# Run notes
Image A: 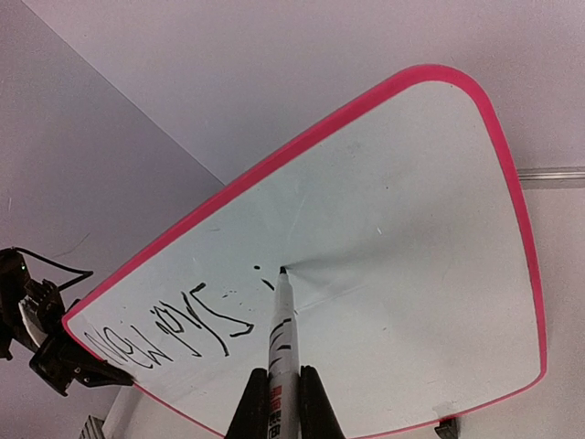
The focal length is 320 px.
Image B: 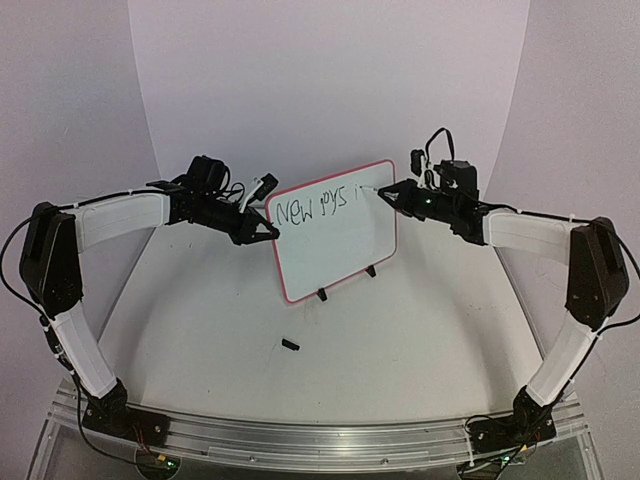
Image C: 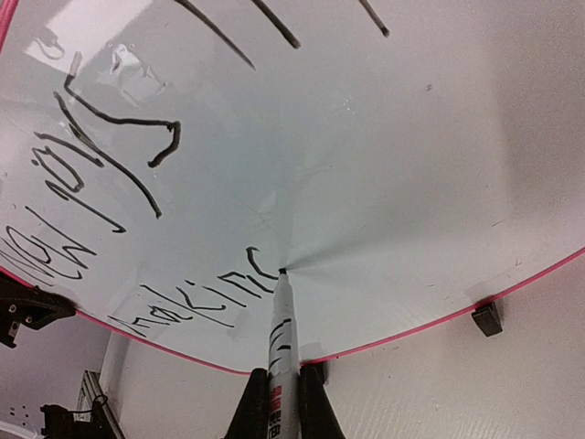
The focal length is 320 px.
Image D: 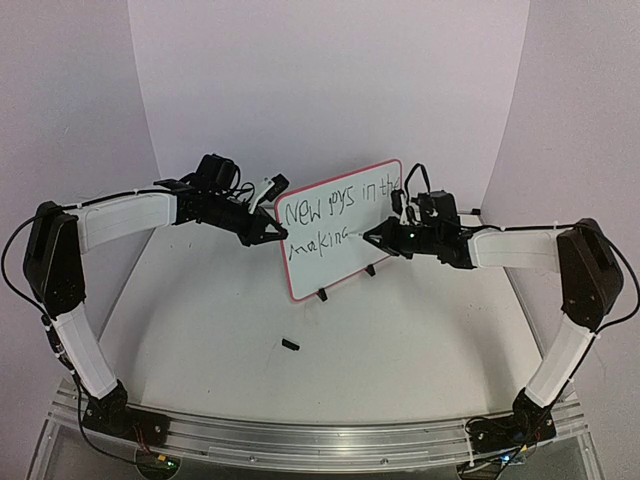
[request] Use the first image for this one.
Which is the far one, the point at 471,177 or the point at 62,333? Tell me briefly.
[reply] The point at 62,333, I'd say.
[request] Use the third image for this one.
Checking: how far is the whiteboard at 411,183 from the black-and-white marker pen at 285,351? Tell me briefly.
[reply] My estimate is 7.3 cm.
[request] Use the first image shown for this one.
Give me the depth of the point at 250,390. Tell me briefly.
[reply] Around 7.9 cm.
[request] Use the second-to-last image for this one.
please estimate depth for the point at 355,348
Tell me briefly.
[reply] Its depth is about 23.5 cm.
